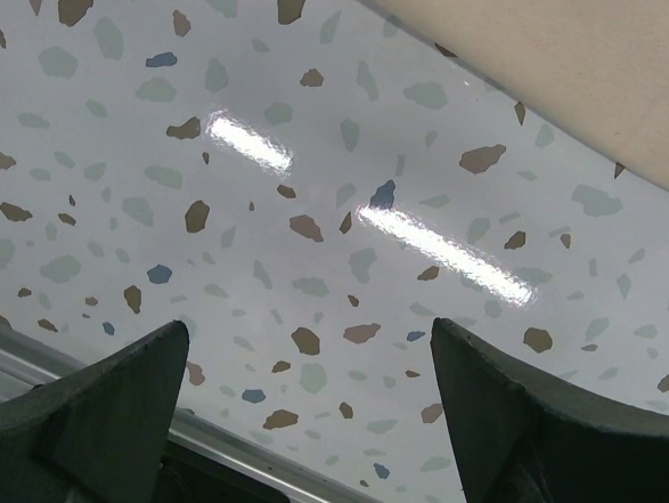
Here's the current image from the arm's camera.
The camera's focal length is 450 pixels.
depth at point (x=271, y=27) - 20.6 cm
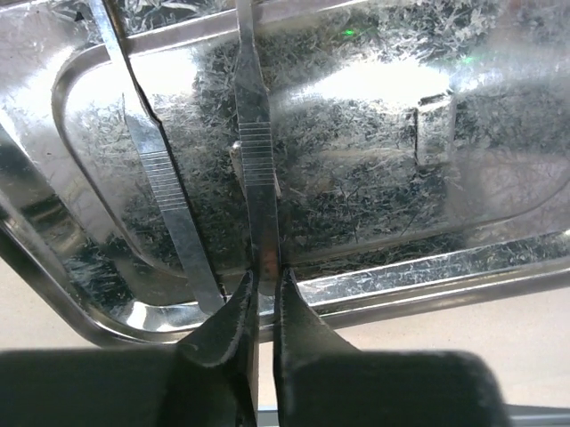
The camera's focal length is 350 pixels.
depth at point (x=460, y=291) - 15.5 cm
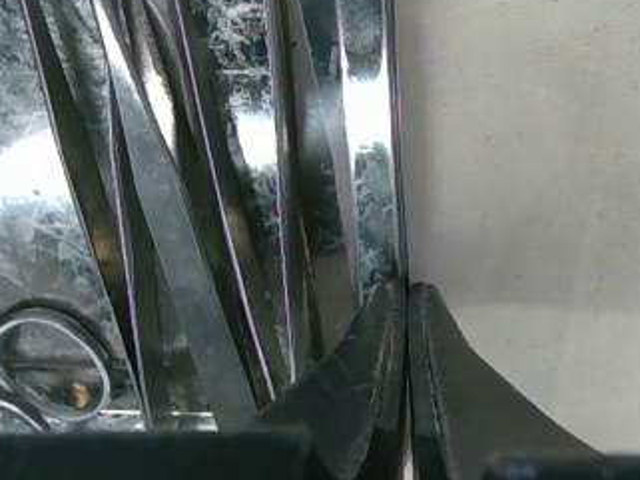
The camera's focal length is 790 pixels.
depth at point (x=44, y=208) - 16.0 cm
